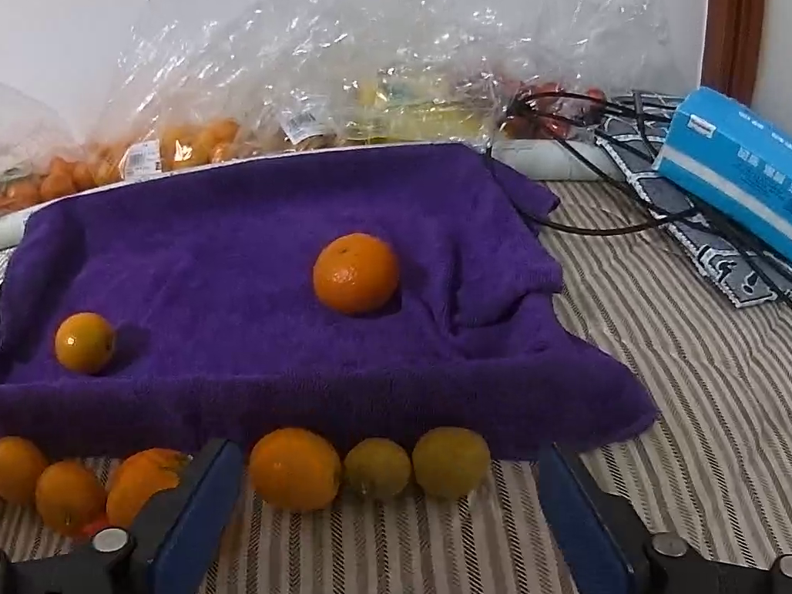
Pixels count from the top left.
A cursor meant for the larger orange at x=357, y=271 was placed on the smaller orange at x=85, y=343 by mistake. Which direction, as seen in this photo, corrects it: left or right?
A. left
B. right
B
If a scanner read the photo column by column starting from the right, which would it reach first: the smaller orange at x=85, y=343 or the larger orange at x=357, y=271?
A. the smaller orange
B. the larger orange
B
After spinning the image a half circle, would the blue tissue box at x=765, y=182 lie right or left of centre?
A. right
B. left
B
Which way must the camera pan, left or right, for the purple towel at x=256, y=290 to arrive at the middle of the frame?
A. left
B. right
A
